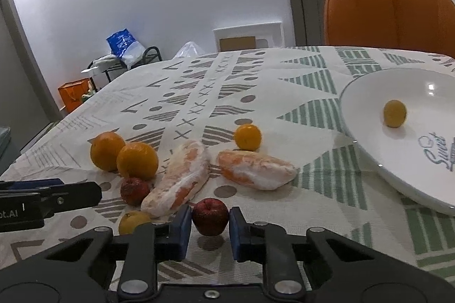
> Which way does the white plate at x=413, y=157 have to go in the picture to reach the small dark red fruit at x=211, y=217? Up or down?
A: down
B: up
A
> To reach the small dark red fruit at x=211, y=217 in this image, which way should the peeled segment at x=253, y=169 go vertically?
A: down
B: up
A
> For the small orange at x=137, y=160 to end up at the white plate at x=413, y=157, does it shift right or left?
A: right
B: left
A
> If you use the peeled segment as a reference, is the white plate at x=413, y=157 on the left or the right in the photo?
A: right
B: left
A
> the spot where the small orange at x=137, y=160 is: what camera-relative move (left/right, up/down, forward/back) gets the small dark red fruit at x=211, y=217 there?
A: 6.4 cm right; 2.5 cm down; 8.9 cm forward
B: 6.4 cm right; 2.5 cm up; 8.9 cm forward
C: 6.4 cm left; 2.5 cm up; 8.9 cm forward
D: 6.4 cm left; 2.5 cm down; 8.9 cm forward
C
